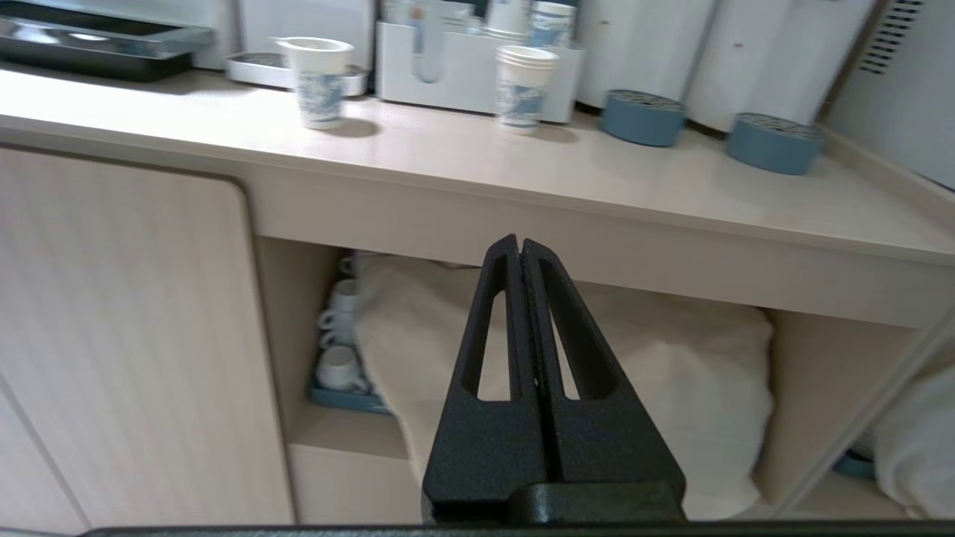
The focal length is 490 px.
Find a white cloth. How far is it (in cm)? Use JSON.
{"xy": [688, 341], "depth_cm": 77.7}
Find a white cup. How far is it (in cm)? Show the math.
Position in the image: (339, 377)
Edges: (340, 391), (347, 347)
Apparent span = sqrt((347 - 340)^2 + (391 - 347)^2) = 45 px
True span: about 7.5 cm
Depth = focal length * true span / apparent span = 490 * 7.5 / 45 = 81.7 cm
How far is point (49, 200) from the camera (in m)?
0.533
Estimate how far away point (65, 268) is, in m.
0.584
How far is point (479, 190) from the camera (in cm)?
50.5
